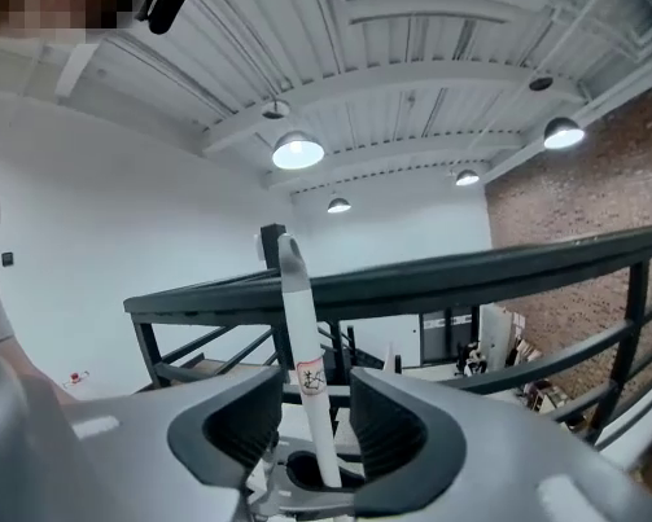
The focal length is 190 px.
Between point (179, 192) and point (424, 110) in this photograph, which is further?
point (424, 110)

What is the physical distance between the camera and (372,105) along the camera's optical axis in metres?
2.354

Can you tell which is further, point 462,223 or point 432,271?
point 462,223

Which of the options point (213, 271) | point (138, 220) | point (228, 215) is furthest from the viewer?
point (228, 215)

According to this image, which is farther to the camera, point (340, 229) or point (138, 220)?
point (340, 229)

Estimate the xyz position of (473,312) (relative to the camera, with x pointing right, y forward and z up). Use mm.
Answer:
(4466, 5026, -1513)

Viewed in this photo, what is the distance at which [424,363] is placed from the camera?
537.2cm

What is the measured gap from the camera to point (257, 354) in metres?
2.985

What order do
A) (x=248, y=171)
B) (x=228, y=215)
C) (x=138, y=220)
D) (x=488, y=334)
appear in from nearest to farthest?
(x=138, y=220) < (x=228, y=215) < (x=248, y=171) < (x=488, y=334)

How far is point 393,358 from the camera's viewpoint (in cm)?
408.4

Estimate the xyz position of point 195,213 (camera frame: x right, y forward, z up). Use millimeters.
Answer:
(-1618, 2128, 612)

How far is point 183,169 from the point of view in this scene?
1.953 meters

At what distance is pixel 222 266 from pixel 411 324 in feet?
16.761

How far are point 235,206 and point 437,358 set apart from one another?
6.742 metres

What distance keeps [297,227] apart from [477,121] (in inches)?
192.60

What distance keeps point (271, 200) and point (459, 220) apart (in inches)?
192.94

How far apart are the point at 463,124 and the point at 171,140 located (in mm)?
4589

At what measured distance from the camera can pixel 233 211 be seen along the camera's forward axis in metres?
2.890

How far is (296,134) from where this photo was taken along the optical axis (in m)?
1.541

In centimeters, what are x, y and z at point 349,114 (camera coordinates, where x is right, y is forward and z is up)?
(35.7, 251.9, 215.6)

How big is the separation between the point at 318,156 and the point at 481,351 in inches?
256.07

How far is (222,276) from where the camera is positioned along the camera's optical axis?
2497mm

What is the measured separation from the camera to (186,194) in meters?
2.001
